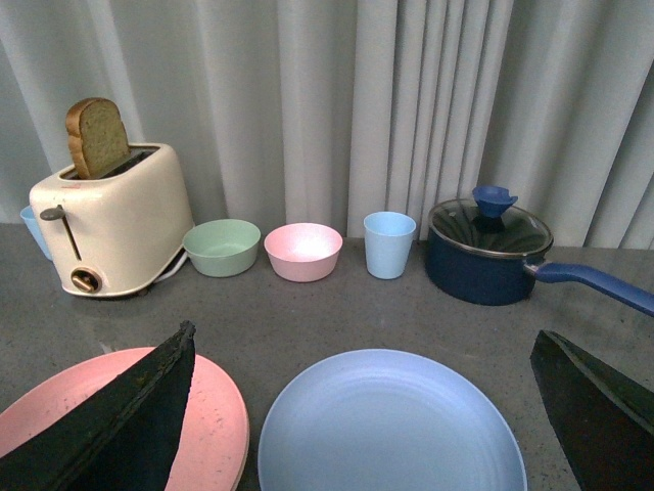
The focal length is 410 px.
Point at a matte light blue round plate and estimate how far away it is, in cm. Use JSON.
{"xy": [375, 419], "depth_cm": 38.5}
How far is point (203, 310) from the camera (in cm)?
53.0
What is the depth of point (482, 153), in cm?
63.1
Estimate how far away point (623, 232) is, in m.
0.662
